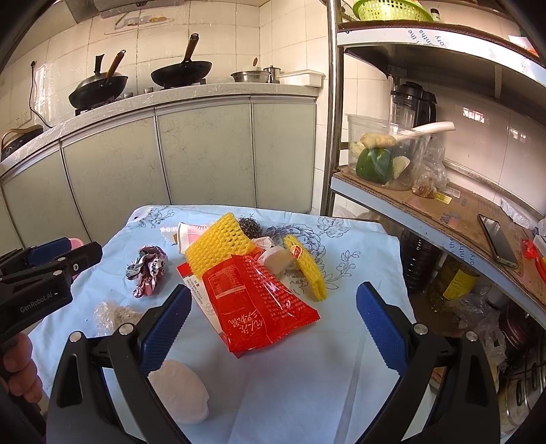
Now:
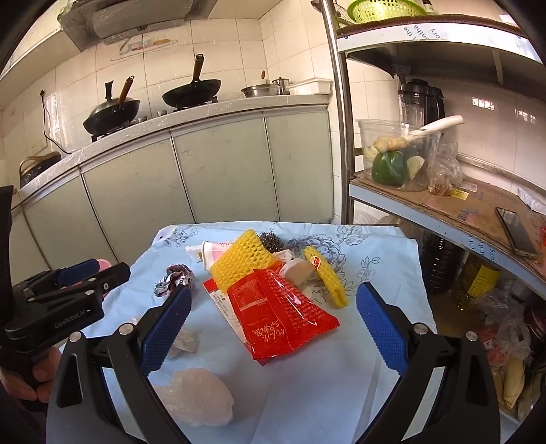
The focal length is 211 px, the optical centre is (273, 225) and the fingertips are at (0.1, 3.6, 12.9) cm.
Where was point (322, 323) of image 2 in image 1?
[302, 315]
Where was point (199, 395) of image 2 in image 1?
[172, 390]
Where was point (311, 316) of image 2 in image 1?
[290, 307]
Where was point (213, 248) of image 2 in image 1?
[189, 231]
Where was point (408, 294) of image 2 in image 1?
[389, 291]
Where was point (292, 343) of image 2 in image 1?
[271, 335]
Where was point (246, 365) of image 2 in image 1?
[221, 357]
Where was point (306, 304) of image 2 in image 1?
[285, 295]
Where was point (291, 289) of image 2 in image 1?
[270, 278]
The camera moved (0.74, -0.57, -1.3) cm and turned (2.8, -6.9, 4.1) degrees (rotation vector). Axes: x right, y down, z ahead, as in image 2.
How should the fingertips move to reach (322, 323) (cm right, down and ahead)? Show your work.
In image 1: (302, 315)
Lens distortion: too large to triangulate
Depth: about 19.4 cm
Right of the camera: about 5.0 cm
Down from the camera: about 10.0 cm
Offset = (right, down, depth) - fingertips = (5.0, 10.0, 19.4) - (0.1, 3.6, 12.9) = (4.9, 6.4, 6.5) cm
Is that point where the fingertips would close? no
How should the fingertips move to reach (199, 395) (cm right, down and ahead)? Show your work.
In image 1: (172, 390)
Lens distortion: too large to triangulate
Depth: about 12.3 cm
Right of the camera: about -6.1 cm
Down from the camera: about 14.1 cm
Offset = (right, down, depth) - fingertips = (-6.1, 14.1, 12.3) - (0.1, 3.6, 12.9) = (-6.2, 10.5, -0.6) cm
Is that point where the fingertips would close? no
